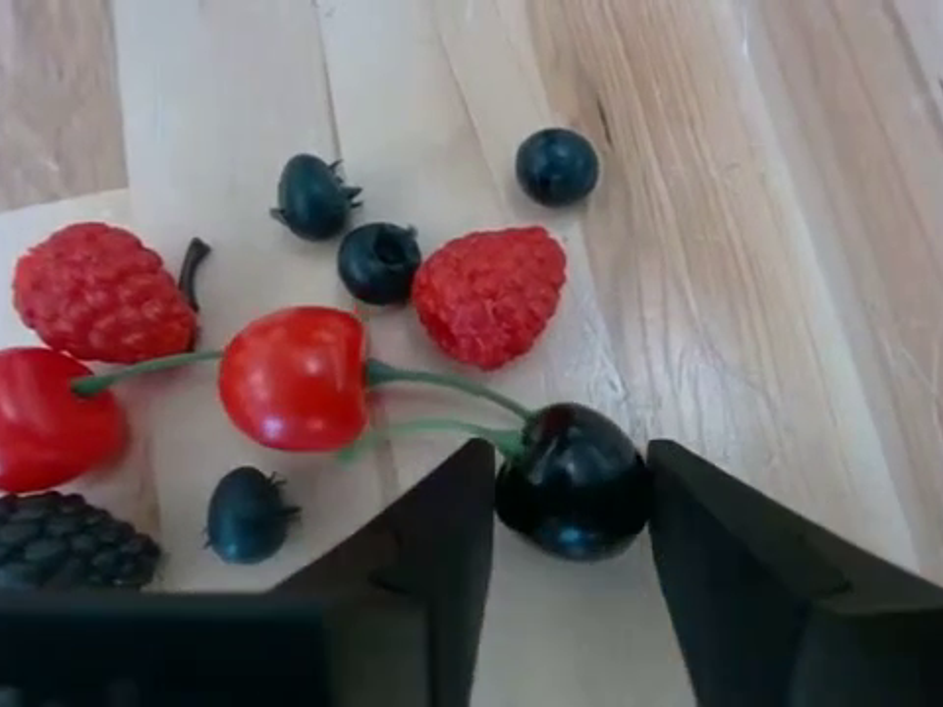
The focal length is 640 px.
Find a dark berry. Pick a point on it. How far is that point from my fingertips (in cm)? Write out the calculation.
Where the fingertips would meet: pixel (575, 463), depth: about 10.9 cm
Dark berry: pixel (556, 158), depth: about 11.5 cm
Forward = object depth - fingertip depth = 11.5 - 10.9 = 0.6 cm
Right of the fingertips: about -0.3 cm
Down from the fingertips: about -5.4 cm
Distance = sqrt(forward^2 + right^2 + down^2) = sqrt(0.6^2 + (-0.3)^2 + (-5.4)^2) = 5.4 cm
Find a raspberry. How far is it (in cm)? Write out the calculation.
Location: (99, 297)
Edges: (105, 224), (105, 360)
Size in pixels = 360 - 224 = 136 px
Real size: about 2.4 cm
Distance from the camera = focal length * real size / size in pixels = 640 * 2.4 / 136 = 11.3 cm
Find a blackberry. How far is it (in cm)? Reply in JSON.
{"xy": [42, 541], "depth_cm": 9.7}
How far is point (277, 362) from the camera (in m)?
0.099
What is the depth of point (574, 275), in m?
0.122
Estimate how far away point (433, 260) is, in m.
0.105
